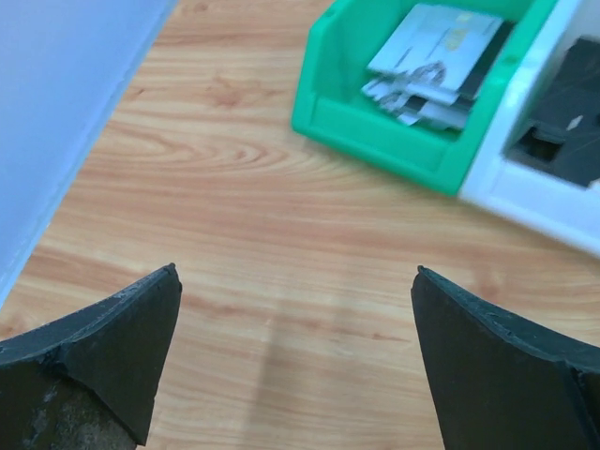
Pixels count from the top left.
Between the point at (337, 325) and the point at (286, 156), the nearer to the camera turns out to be the point at (337, 325).
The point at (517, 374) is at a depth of 8cm.
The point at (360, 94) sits 32cm from the camera.
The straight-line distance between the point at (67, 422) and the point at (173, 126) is 31cm.
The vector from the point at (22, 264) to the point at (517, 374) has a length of 34cm.
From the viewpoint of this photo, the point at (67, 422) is 8cm away.
